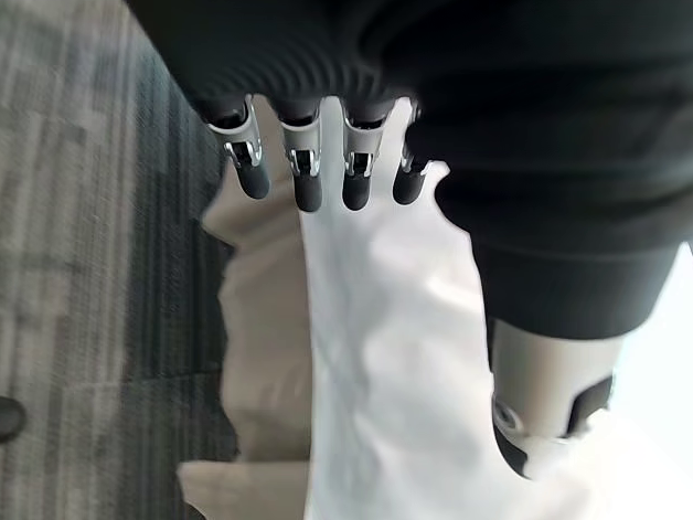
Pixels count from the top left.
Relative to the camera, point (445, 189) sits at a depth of 2.7 in.
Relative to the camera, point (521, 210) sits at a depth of 2.2 in.
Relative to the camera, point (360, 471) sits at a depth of 8.9 in.
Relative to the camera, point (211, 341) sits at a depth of 28.1 in.
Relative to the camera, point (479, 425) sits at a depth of 7.6 in.
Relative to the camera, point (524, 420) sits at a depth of 3.1 in.
